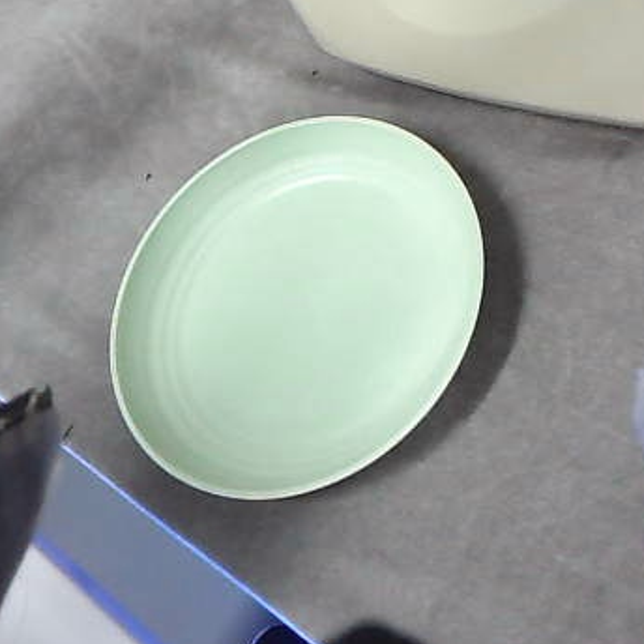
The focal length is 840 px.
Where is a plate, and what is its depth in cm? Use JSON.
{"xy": [298, 304], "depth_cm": 41.8}
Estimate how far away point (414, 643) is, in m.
0.332
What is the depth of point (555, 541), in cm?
32.8
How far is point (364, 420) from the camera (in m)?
0.373
